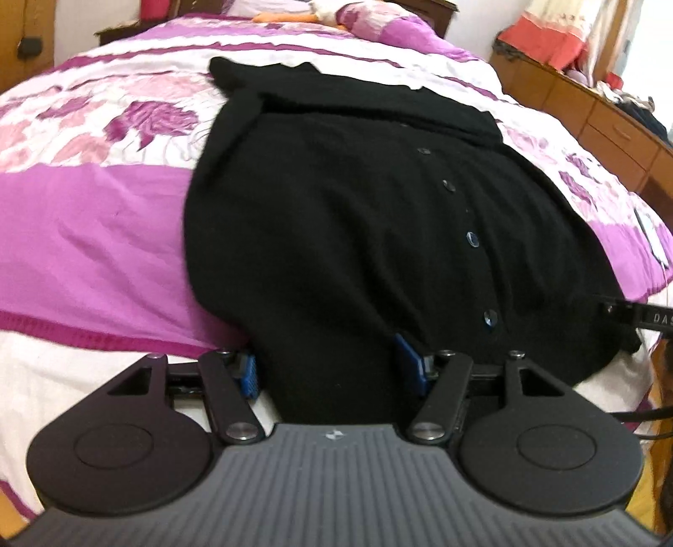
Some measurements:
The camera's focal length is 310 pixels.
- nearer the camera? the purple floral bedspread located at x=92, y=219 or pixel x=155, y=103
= purple floral bedspread located at x=92, y=219
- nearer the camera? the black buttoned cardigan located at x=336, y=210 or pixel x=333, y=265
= pixel x=333, y=265
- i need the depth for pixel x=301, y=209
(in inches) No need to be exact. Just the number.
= 7
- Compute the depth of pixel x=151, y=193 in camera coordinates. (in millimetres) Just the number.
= 166
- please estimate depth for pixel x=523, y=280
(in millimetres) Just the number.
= 205
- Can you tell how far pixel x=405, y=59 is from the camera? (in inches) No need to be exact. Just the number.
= 29
